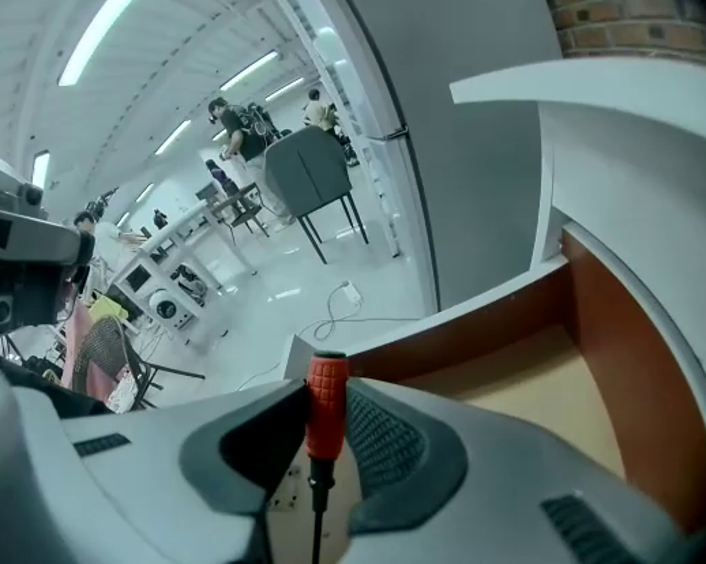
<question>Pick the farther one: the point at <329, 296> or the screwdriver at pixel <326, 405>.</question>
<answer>The point at <329, 296>.</answer>
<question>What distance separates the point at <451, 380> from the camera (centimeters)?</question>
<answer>23.2 cm.</answer>
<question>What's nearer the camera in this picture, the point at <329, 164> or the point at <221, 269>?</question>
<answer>The point at <329, 164>.</answer>
